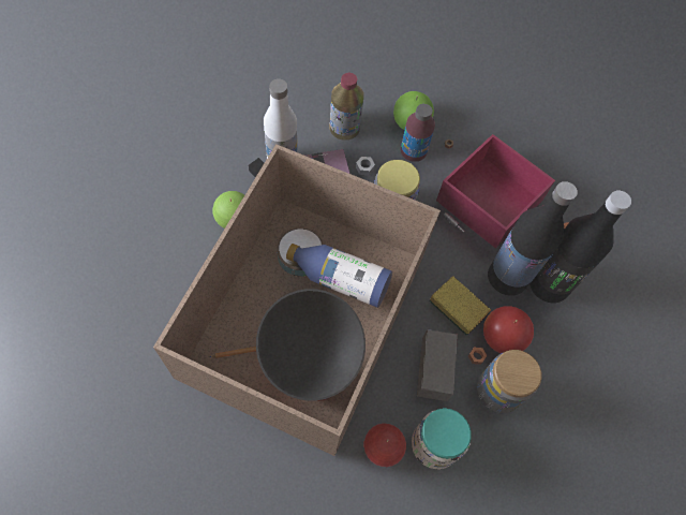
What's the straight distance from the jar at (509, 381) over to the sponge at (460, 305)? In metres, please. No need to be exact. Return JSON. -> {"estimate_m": 0.19}
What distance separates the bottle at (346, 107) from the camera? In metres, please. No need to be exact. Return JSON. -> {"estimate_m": 1.25}
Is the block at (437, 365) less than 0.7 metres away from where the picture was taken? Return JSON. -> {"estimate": false}
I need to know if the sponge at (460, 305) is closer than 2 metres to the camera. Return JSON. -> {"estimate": true}
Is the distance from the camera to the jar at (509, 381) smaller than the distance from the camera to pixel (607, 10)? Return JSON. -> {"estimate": true}
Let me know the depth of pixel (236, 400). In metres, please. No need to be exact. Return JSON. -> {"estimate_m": 1.03}
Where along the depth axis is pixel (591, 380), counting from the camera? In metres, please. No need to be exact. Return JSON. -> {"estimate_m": 1.15}
